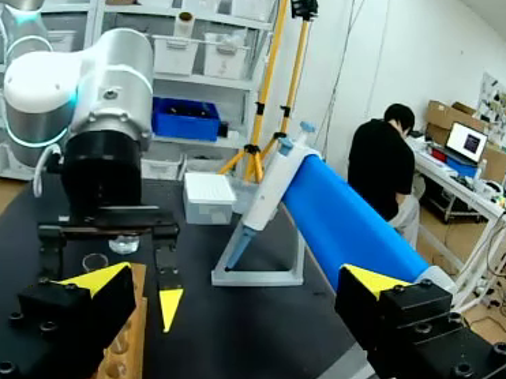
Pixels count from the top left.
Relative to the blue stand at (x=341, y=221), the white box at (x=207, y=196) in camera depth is farther.
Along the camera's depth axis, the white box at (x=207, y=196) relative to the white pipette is farther.
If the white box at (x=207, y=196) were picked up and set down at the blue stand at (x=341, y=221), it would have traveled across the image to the right.
